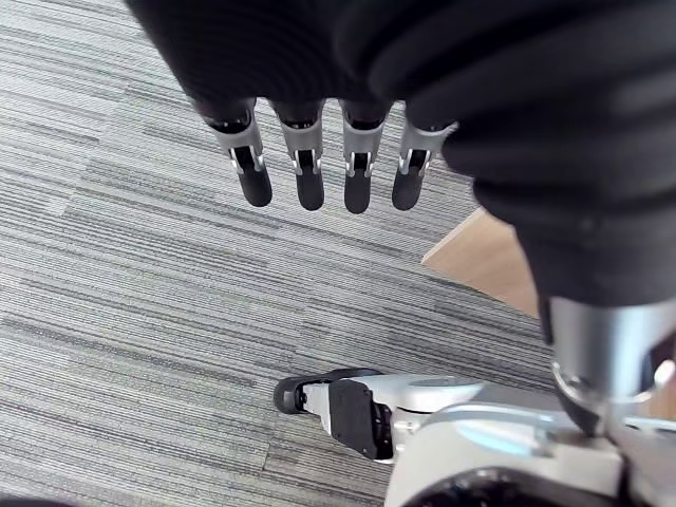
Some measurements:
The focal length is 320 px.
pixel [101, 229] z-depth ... 0.573 metres
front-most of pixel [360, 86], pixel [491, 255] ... Pixel [360, 86]
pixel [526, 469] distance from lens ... 0.092 metres
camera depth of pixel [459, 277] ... 0.535 metres
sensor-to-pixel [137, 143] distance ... 0.625 metres
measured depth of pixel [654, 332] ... 0.053 metres
